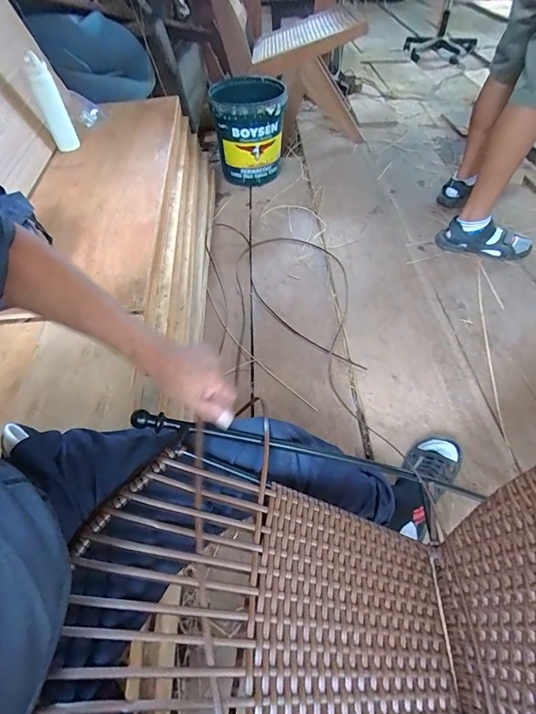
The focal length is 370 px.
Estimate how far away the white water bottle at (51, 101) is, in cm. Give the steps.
Edge pixels: (27, 50), (71, 152)
Real size ≈ 32.6 cm
Size in pixels = sqrt((71 - 27)^2 + (152 - 50)^2) = 111 px
Depth = focal length * real size / size in pixels = 370 * 32.6 / 111 = 108.7 cm
